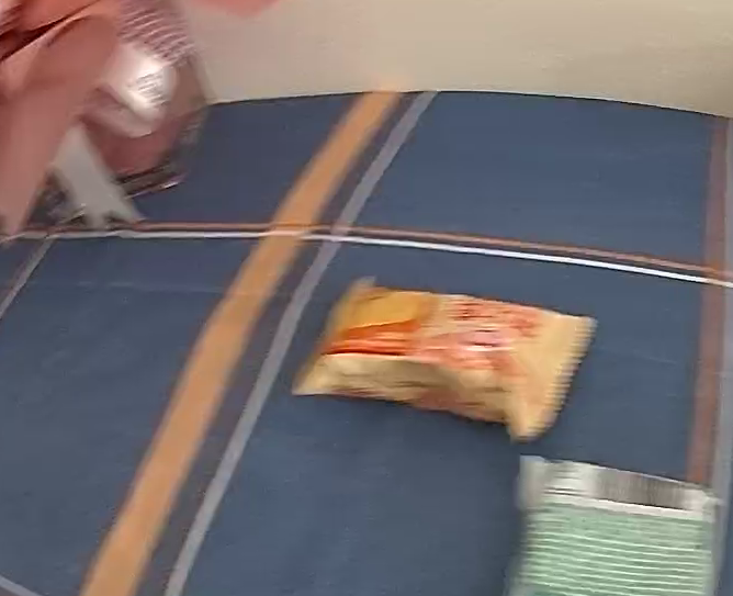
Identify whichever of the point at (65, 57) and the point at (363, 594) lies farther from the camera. point at (65, 57)
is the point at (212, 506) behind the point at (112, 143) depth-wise No.
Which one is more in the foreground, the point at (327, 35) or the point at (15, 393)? point at (15, 393)
